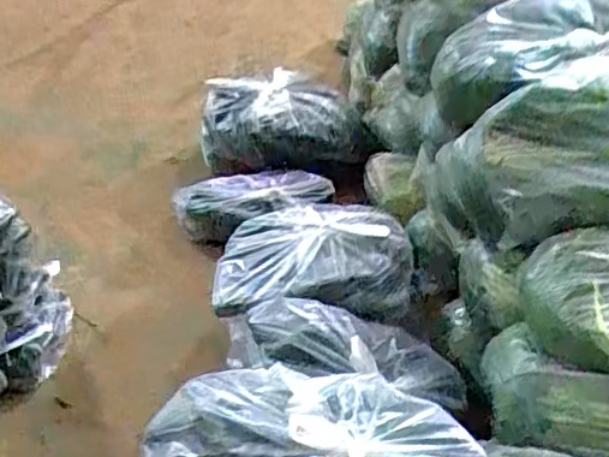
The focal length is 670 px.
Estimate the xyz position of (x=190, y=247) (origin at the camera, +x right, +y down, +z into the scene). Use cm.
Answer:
(-23.2, 3.8, 134.9)

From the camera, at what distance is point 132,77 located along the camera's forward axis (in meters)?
2.077

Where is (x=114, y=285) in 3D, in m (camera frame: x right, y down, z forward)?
(-0.360, 0.108, 1.256)

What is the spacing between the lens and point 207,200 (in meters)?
1.319

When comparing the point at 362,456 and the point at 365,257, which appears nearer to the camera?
the point at 362,456

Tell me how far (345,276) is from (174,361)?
33.8 centimetres

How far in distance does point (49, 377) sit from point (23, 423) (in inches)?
3.15

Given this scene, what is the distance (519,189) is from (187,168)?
2.858 feet

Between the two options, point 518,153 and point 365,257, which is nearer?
point 518,153

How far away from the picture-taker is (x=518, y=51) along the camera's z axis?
1.049 m

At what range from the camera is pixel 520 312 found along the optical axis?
0.904 metres

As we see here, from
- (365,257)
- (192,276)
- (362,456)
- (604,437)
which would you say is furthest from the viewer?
(192,276)

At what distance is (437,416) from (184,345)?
0.601 meters

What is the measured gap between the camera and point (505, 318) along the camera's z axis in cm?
93.1

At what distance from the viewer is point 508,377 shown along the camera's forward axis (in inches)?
34.54

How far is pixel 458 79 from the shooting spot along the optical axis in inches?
43.82

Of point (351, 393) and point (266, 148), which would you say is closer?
point (351, 393)

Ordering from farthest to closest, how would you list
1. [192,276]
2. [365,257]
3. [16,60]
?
1. [16,60]
2. [192,276]
3. [365,257]

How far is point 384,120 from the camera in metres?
1.609

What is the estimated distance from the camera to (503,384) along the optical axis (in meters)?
0.882

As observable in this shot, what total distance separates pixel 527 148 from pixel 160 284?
715mm

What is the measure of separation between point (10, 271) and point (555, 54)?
0.883 meters

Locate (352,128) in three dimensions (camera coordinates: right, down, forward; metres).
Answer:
(0.114, -0.239, 1.596)
